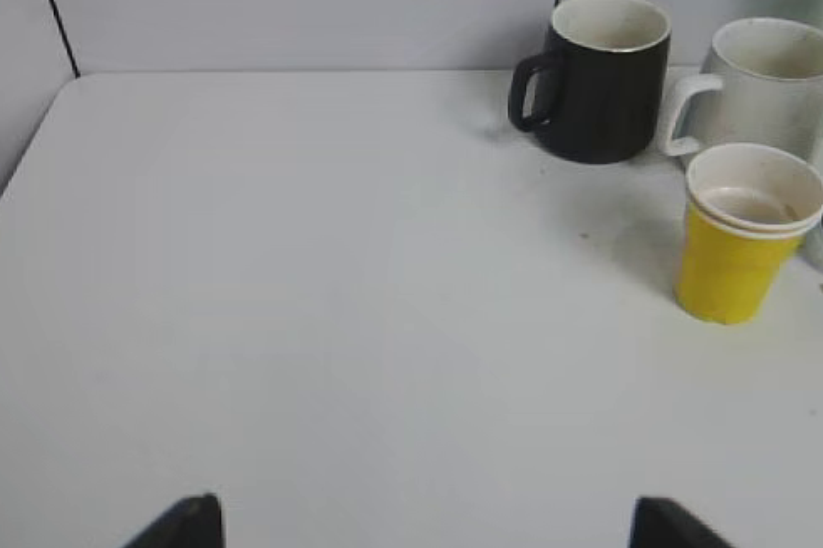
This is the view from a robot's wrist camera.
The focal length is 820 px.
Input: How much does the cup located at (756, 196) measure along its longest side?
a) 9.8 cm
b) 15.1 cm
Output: a) 9.8 cm
